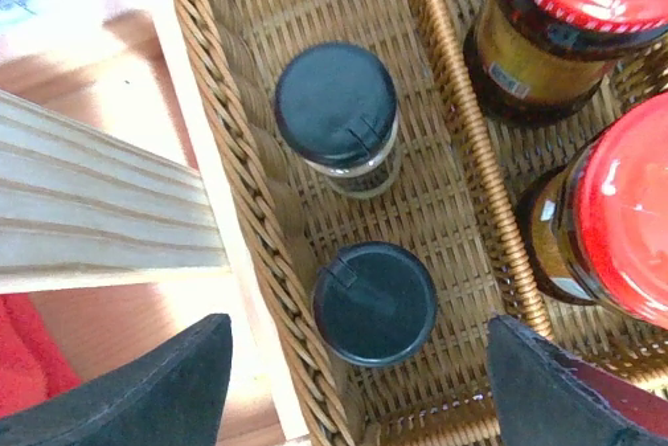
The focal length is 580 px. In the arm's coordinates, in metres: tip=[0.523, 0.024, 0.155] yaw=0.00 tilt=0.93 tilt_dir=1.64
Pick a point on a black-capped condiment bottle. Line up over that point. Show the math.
Black-capped condiment bottle: at (334, 93)
Going straight down, the gripper lands at: (368, 317)
Error right in the image ~ -0.011 m
Error up in the image ~ 0.071 m
Image right, in the arm's axes = (cos(yaw), sin(yaw)) = (cos(0.00), sin(0.00)) = (1.000, 0.000)
Image up, in the arm's axes = (-sin(yaw), cos(yaw)) = (0.000, 1.000)
Move = error right * image right + error up * image up = -0.011 * (1.000, 0.000) + 0.071 * (0.000, 1.000) = (-0.011, 0.071) m
Goal = tip + move = (0.523, 0.024) + (-0.011, 0.071) = (0.512, 0.095) m
Distance to move = sqrt((-0.011)**2 + 0.071**2) = 0.072 m
Lined up to begin with (within 0.02 m)? 0.072 >= 0.02, so no
